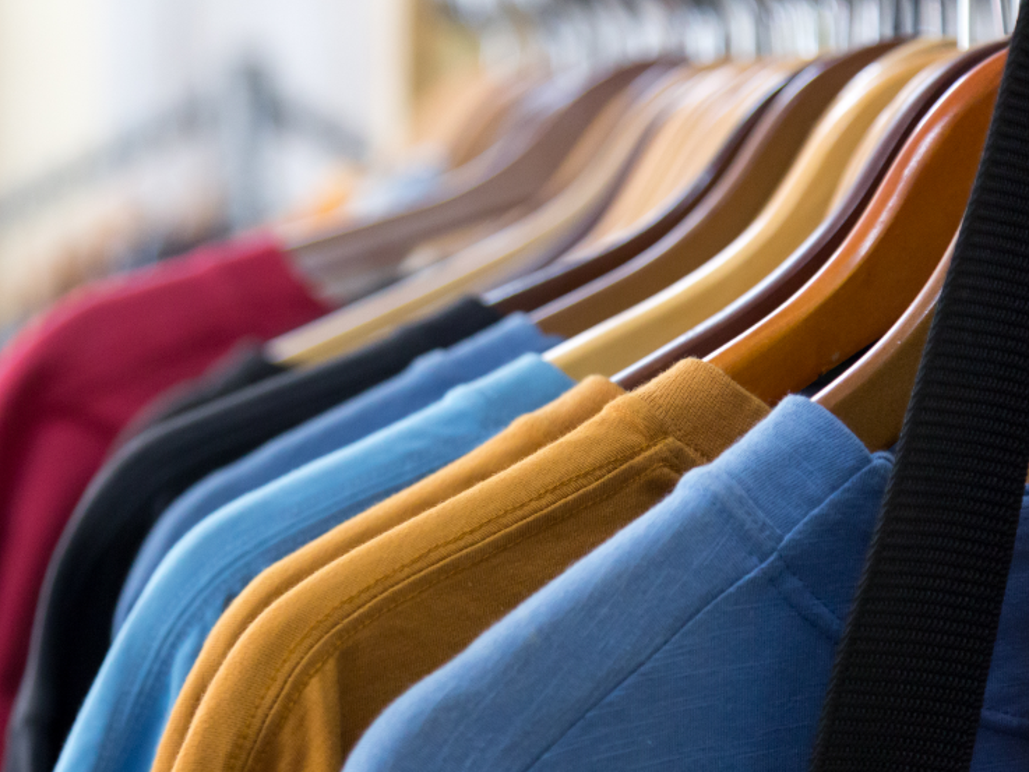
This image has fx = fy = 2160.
Prompt: Check whether the surface at 783,560 lies at a greater depth than the dark brown hanger near 813,245. Answer in JSON.
Response: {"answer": false}

Prompt: Depth estimate for the wooden hanger near 764,226, please. (Unit: cm) Answer in JSON.
Response: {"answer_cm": 62.9}

Prompt: The surface at 260,275 vs the blue shirt near 330,437, which is nearer the lens? Answer in JSON.
Response: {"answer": "blue shirt near 330,437"}

Prompt: How far are the surface at 74,434 and the dark brown hanger near 813,245 from each other (cm)? Answer in JSON.
Response: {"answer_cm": 26.5}

Prompt: For my depth test, please say which of the surface at 950,507 and the surface at 74,434 is the farther object. Answer in JSON.
Response: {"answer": "surface at 74,434"}

Prompt: How long would a straight line from the surface at 783,560 to the wooden hanger near 764,226 be (cm)? Answer in JSON.
Response: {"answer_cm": 14.2}

